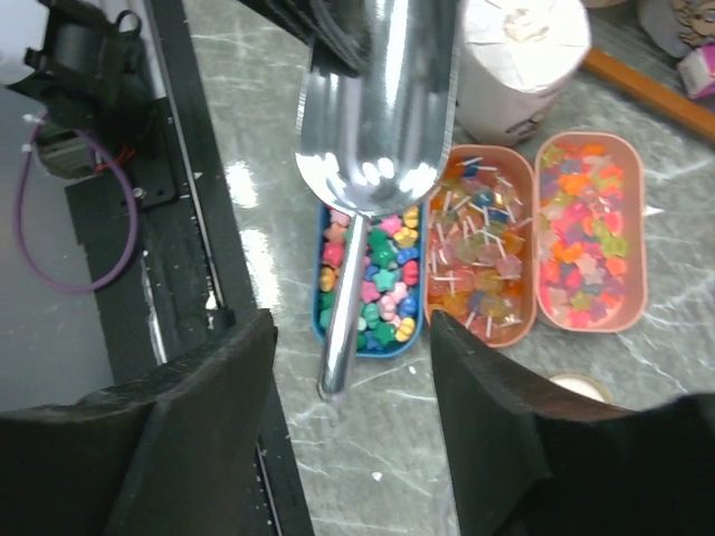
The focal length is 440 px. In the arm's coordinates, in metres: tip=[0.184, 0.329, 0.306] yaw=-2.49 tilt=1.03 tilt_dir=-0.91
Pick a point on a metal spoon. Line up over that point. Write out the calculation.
Metal spoon: pixel (373, 127)
Spot straight below the gripper: (350, 320)
Error right in the picture ≈ 0.007 m
Error up in the picture ≈ 0.077 m
Picture right, in the arm's axes = (cos(yaw), sin(yaw)) = (cos(-2.49), sin(-2.49)) = (-0.795, -0.606)
Picture up, in the arm's axes = (-sin(yaw), cos(yaw)) = (0.606, -0.795)
Move = error right * picture right + error up * picture up = 0.007 * (-0.795, -0.606) + 0.077 * (0.606, -0.795) = (0.041, -0.065) m
Target = tip + move = (0.184, 0.329) + (0.041, -0.065) = (0.225, 0.264) m
Length of the move = sqrt(0.041^2 + (-0.065)^2) = 0.077 m
Lined up before moving (within 0.02 m)? 0.077 >= 0.02, so no
